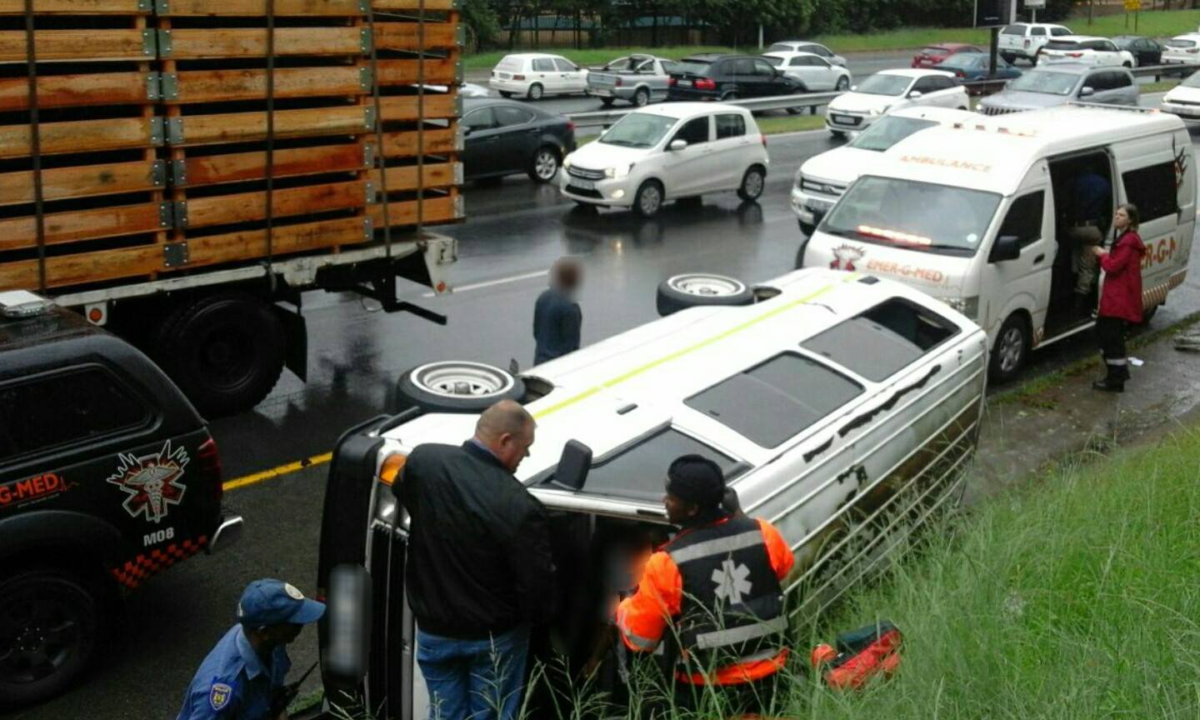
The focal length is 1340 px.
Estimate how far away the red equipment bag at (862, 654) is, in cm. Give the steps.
Opposite edges: (821, 672), (902, 636)
True span ≈ 32.0 cm
Span in the image = sqrt((902 - 821)^2 + (672 - 636)^2) = 89 px
Distance from the camera = focal length * true span / span in the image = 1340 * 32.0 / 89 = 481.8 cm
